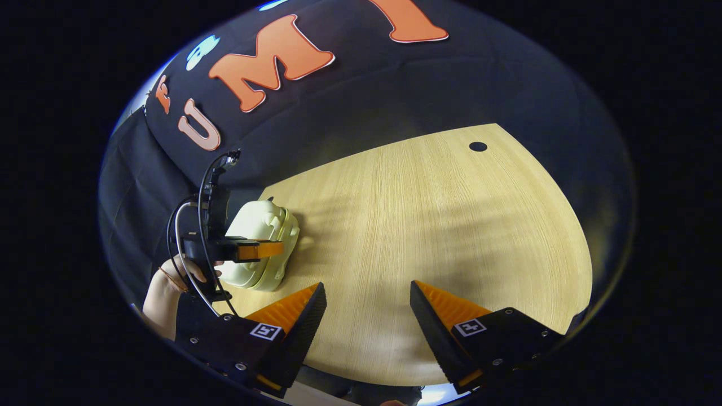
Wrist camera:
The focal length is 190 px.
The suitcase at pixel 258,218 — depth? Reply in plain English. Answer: 391mm, roughly.
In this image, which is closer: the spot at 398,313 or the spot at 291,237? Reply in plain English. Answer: Should be the spot at 398,313.
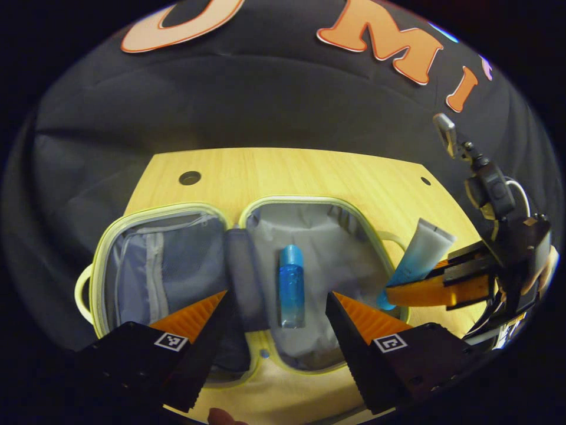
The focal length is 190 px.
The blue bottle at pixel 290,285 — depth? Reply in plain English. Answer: 245mm, roughly.
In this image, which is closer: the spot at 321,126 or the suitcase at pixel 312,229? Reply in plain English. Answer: Should be the suitcase at pixel 312,229.
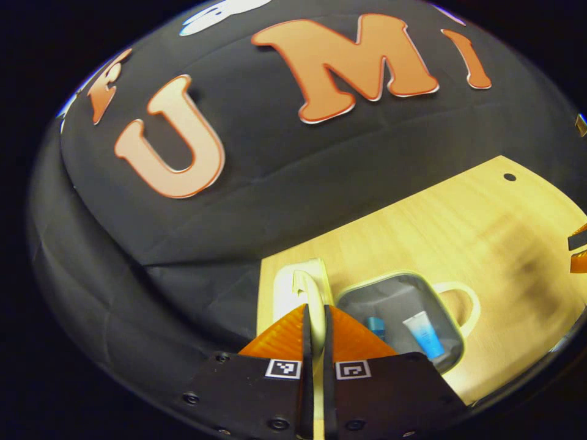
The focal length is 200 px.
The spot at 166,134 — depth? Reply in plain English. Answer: 318mm, roughly.
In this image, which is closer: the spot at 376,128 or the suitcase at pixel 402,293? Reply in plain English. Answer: Should be the suitcase at pixel 402,293.
